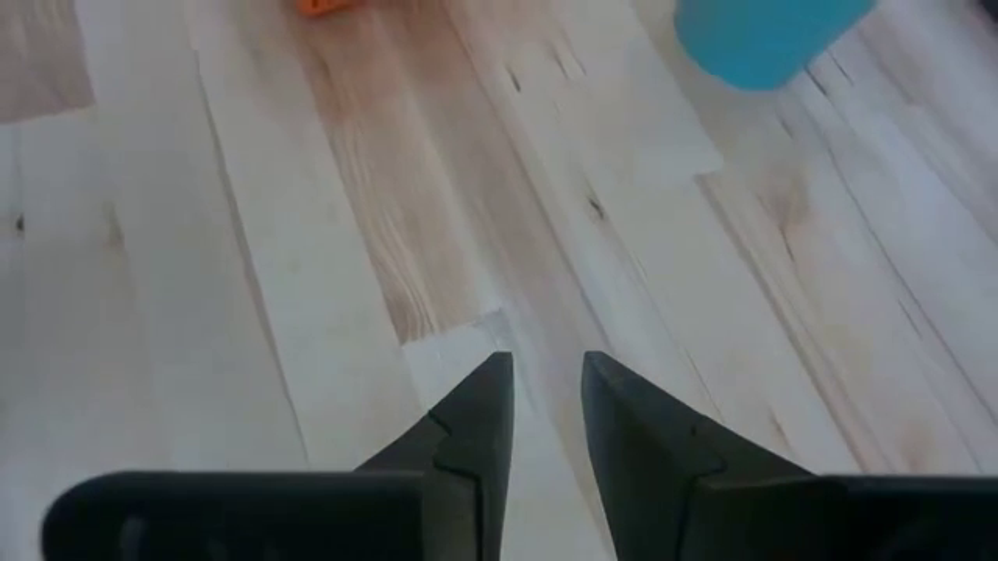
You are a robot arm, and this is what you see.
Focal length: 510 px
Would the gripper have to move left or right to meet the pale blue mug? Tell me briefly.
I'm going with right.
Distance the end effector must still advance to draw even with the pale blue mug? Tell me briefly.
Roughly 16.7 centimeters ahead of the tips.
Does the robot need to move its hand up or down, as its camera sees things, to point at the pale blue mug? Tell me briefly.
Up, as the camera sees it.
